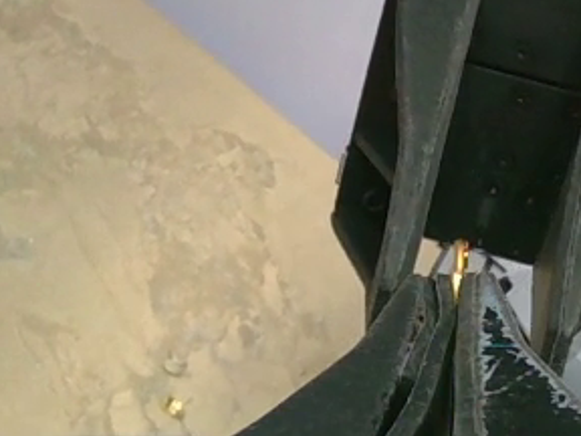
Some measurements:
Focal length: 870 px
Give me the range from the camera to the spot at pixel column 467, row 313. [millimetres] Use a full sentence.
The spot at pixel column 467, row 313 is at a depth of 118 millimeters.
the depth at the spot at pixel column 29, row 25 in millimetres? Use a full sentence.
By my estimate, the spot at pixel column 29, row 25 is 771 millimeters from the camera.
Give me the range from the camera to the spot at pixel column 418, row 388. [millimetres] Use a full sentence.
The z-distance from the camera to the spot at pixel column 418, row 388 is 93 millimeters.
How far is the spot at pixel column 386, row 128 from me, looking through this camera in millimetres? Use a full sentence.
From the lens, the spot at pixel column 386, row 128 is about 224 millimeters away.
Compute the depth of the spot at pixel column 432, row 208 in camera coordinates. [millimetres] Use a full sentence.
The camera is separated from the spot at pixel column 432, row 208 by 234 millimeters.
How far away from the viewer does the spot at pixel column 65, row 408 sit in millimetres? Use a full sentence.
By my estimate, the spot at pixel column 65, row 408 is 544 millimeters from the camera.
What distance separates the spot at pixel column 412, row 305 from the camera in millimetres? Use a full sentence.
From where the picture was taken, the spot at pixel column 412, row 305 is about 121 millimeters away.
